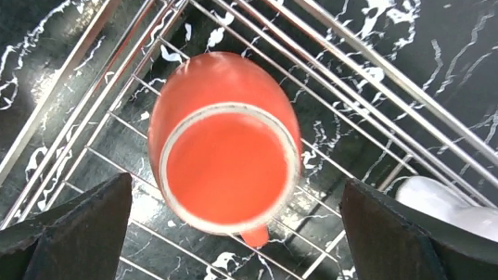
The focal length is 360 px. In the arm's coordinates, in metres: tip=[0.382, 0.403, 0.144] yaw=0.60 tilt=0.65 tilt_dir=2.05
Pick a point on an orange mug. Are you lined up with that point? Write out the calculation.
Orange mug: at (225, 158)
Where the gripper would land if lowered straight down: (233, 183)
Offset right in the image ≈ -0.002 m
Offset up in the image ≈ 0.011 m
Image right, in the arm's axes = (cos(yaw), sin(yaw)) = (cos(0.60), sin(0.60)) = (0.825, 0.565)
Image up, in the arm's axes = (-sin(yaw), cos(yaw)) = (-0.565, 0.825)
Move = offset right × image right + offset up × image up = -0.002 × (0.825, 0.565) + 0.011 × (-0.565, 0.825) = (-0.008, 0.008) m
Target = tip + move = (0.382, 0.403) + (-0.008, 0.008) = (0.374, 0.411) m
Length of the move = √((-0.008)² + 0.008²) = 0.011 m
Lined up (within 0.02 m)? 0.011 < 0.02, so yes
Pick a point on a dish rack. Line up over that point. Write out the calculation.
Dish rack: at (74, 62)
Where the gripper would land if lowered straight down: (233, 183)
Offset right in the image ≈ -0.100 m
Offset up in the image ≈ 0.048 m
Image right, in the arm's axes = (cos(yaw), sin(yaw)) = (cos(0.60), sin(0.60)) = (0.825, 0.565)
Image up, in the arm's axes = (-sin(yaw), cos(yaw)) = (-0.565, 0.825)
Move = offset right × image right + offset up × image up = -0.100 × (0.825, 0.565) + 0.048 × (-0.565, 0.825) = (-0.110, -0.017) m
Target = tip + move = (0.382, 0.403) + (-0.110, -0.017) = (0.272, 0.386) m
Length of the move = √((-0.110)² + (-0.017)²) = 0.111 m
Lined up to begin with (within 0.02 m)? 0.111 ≥ 0.02, so no
